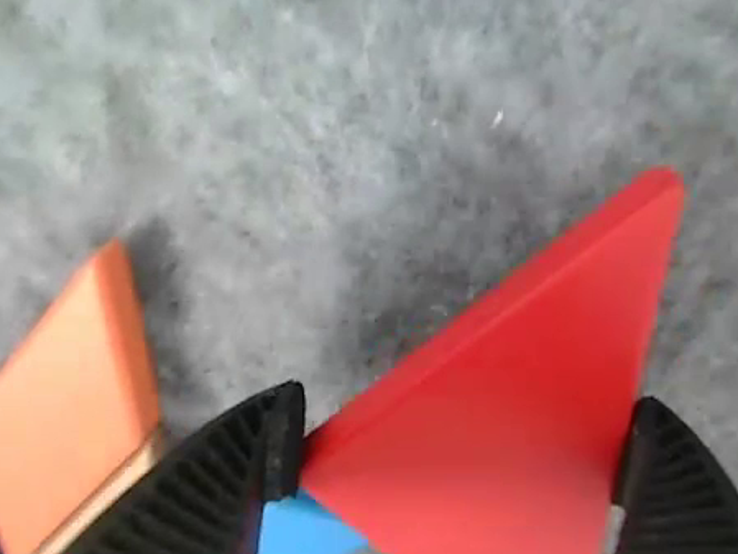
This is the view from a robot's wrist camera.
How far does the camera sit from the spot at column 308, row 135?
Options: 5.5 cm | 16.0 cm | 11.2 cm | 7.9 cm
11.2 cm

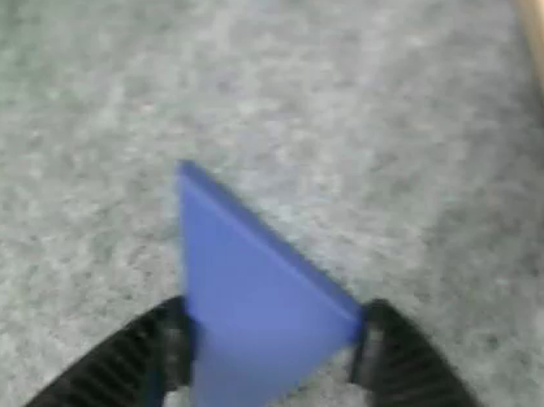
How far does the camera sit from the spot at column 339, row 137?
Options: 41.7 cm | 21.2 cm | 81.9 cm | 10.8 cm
10.8 cm

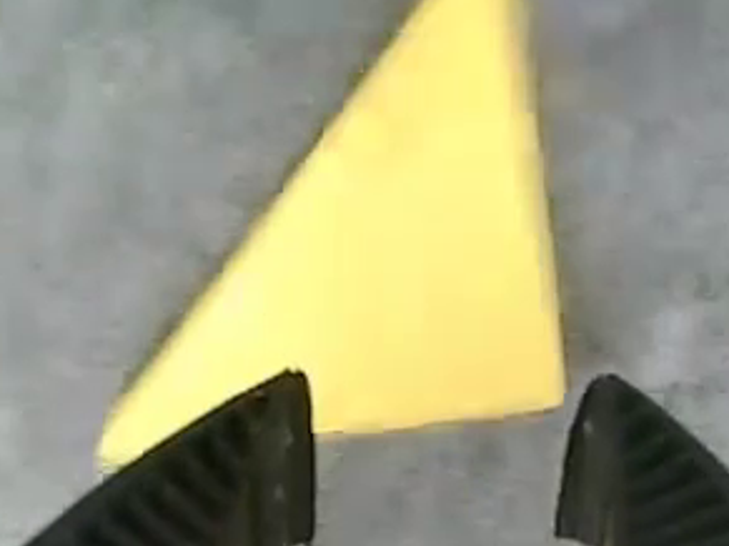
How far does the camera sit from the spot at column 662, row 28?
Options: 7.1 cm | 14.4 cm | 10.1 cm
14.4 cm

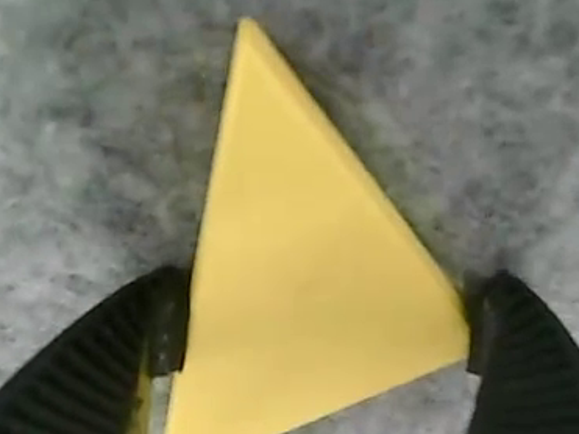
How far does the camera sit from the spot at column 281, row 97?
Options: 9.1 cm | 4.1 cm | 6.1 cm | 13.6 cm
9.1 cm

